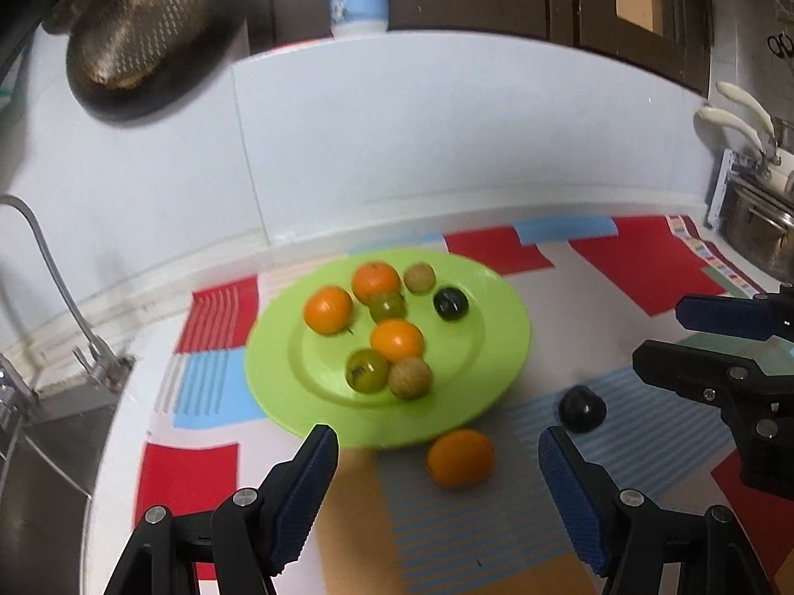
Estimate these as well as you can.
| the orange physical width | 3 centimetres |
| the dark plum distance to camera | 18 centimetres |
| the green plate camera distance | 26 centimetres |
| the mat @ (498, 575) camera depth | 13 centimetres |
